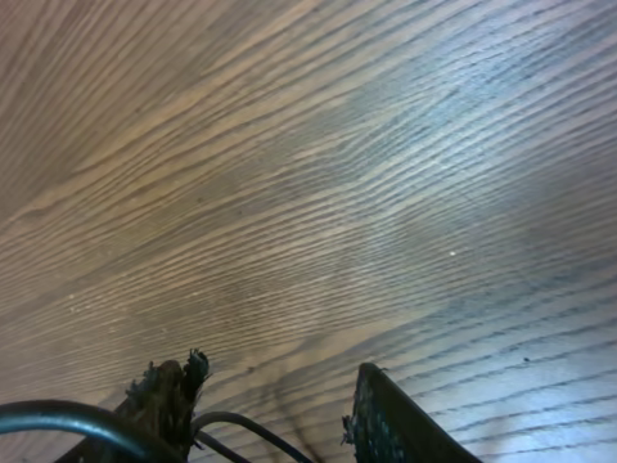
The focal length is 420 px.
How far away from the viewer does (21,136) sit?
313mm

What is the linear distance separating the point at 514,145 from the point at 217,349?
20.2 cm

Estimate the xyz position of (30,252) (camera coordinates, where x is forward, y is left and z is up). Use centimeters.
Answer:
(33.3, 23.4, -1.8)

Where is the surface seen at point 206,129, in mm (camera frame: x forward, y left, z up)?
(240, 60, 60)

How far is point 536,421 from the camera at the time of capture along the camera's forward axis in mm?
195

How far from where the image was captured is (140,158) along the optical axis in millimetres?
265

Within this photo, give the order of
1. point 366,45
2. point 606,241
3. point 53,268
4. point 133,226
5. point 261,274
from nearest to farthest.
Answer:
point 606,241
point 366,45
point 261,274
point 133,226
point 53,268

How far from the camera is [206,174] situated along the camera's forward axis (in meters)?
0.246

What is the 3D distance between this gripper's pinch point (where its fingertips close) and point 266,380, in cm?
17.0

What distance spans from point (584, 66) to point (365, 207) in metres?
0.103

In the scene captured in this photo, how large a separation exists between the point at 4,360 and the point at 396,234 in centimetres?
39.8

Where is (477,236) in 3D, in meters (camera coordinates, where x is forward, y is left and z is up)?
(0.192, -0.075, -0.002)

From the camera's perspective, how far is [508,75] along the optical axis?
17.6 cm

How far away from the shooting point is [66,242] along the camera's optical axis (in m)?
0.311

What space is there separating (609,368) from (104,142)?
11.98 inches

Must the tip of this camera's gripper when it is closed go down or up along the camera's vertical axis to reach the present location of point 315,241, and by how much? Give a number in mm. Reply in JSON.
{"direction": "up", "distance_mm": 29}

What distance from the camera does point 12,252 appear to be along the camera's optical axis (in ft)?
1.130

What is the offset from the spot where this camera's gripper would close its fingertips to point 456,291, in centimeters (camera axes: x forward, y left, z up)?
(10.5, -7.6, 0.6)

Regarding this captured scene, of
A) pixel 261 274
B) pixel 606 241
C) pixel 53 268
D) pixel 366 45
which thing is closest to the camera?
pixel 606 241

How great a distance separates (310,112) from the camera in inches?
8.39

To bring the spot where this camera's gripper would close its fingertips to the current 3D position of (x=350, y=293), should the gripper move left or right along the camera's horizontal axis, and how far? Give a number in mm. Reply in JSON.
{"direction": "right", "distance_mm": 28}

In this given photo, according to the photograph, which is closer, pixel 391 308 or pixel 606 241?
pixel 606 241

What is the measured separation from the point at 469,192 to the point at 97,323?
0.918 ft

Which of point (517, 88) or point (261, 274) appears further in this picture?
point (261, 274)

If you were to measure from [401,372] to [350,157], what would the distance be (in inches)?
4.43

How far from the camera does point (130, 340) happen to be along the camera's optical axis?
299 mm

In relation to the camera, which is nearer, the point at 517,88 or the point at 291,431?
the point at 517,88
